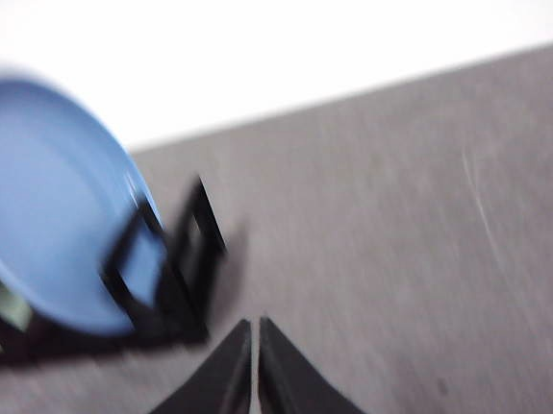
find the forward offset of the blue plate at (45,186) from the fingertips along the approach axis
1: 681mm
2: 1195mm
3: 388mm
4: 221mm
4
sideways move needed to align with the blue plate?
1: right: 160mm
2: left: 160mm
2
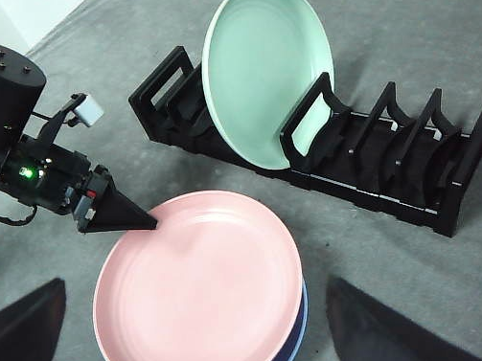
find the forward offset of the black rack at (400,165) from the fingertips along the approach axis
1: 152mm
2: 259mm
2
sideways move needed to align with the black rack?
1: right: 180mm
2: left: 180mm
1
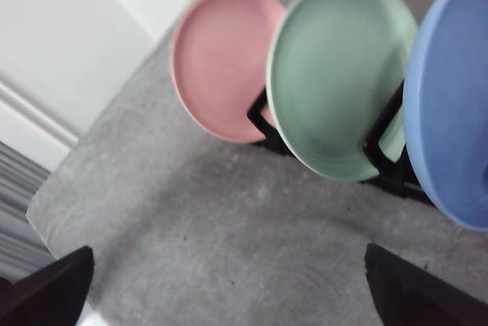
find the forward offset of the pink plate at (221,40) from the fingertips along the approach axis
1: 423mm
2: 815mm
1
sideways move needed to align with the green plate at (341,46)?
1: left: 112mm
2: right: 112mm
2
